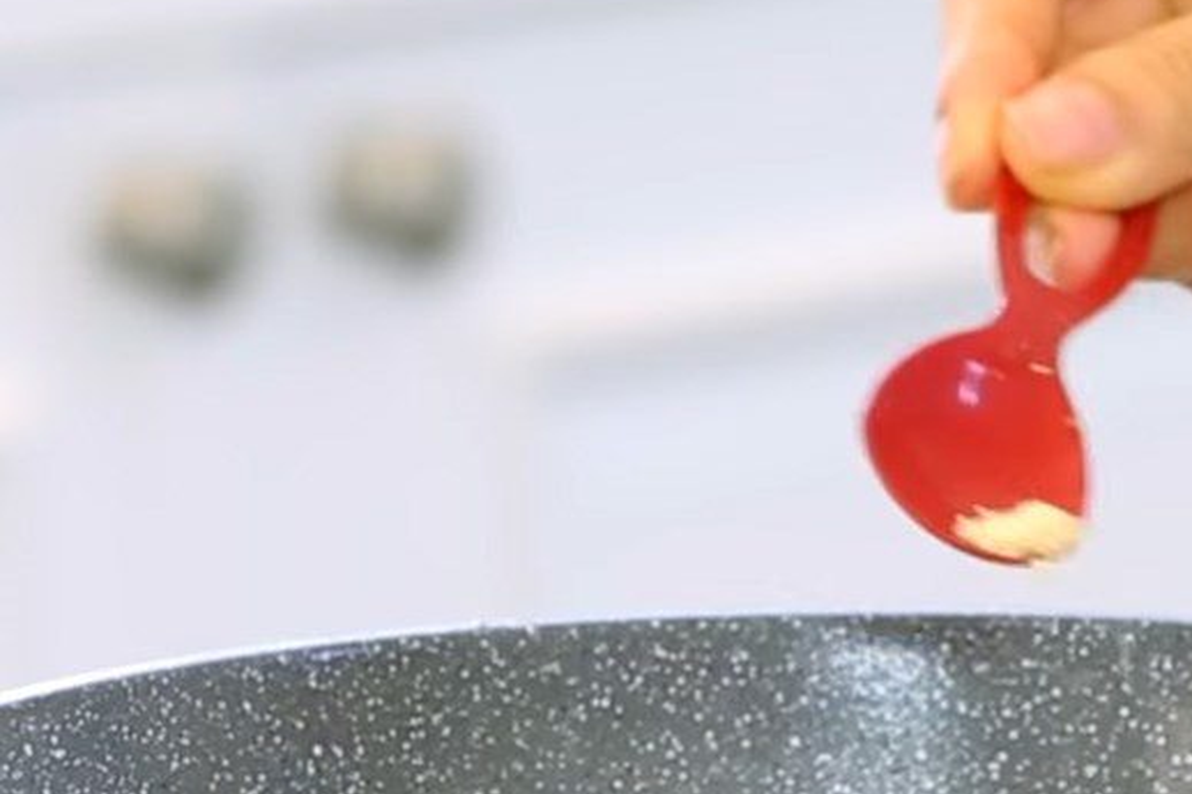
- distance camera to the red plastic spoon: 898 mm.
- measured depth of the surface at <539, 703>: 850 mm.
- the surface at <1052, 659> z-depth: 860 mm.
- the surface at <442, 716> depth: 846 mm.
- the red plastic spoon at <997, 408> ↔ the surface at <1052, 659> distance: 50 mm.
- measured depth of the surface at <86, 719>: 817 mm.
